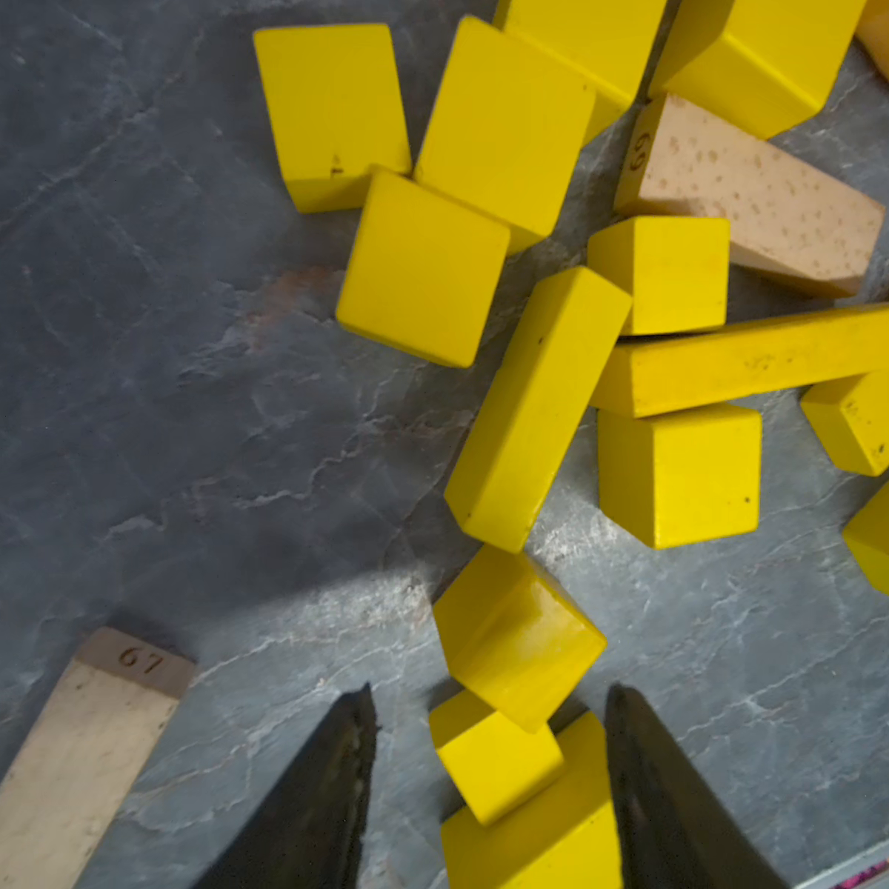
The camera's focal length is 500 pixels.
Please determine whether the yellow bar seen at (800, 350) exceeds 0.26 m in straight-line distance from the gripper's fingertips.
no
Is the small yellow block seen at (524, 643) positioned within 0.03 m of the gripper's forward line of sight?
yes
